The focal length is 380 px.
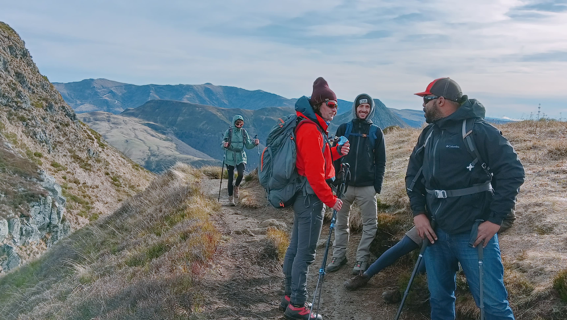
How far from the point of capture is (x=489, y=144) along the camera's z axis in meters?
2.89

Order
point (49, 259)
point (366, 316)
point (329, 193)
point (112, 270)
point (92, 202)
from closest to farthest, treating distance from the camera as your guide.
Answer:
point (329, 193) → point (366, 316) → point (112, 270) → point (49, 259) → point (92, 202)

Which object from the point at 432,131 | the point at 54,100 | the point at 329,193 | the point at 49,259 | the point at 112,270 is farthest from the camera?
the point at 54,100

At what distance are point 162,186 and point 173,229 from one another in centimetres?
788

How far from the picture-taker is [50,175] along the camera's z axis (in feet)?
156

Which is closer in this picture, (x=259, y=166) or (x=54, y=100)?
(x=259, y=166)

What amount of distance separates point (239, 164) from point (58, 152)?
52235 mm

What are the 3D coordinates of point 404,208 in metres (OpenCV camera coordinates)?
(2.31, 0.92, 7.05)

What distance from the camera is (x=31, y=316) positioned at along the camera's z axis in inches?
240

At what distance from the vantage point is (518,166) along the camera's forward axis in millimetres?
2788

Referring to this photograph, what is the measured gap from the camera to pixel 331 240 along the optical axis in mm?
7562

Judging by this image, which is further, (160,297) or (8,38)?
(8,38)

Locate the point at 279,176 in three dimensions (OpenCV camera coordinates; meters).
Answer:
(-0.04, 0.18, 4.23)

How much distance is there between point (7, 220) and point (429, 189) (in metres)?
42.1

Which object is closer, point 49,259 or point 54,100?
point 49,259

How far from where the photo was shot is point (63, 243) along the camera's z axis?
16.7 metres

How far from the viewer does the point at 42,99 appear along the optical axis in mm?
58745

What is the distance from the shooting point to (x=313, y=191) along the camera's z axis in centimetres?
417

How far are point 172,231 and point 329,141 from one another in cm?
505

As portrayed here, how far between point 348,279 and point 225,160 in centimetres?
604

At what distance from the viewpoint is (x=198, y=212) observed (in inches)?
381

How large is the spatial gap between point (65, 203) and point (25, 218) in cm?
700

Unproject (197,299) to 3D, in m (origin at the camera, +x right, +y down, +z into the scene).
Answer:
(-1.06, 1.74, 4.78)
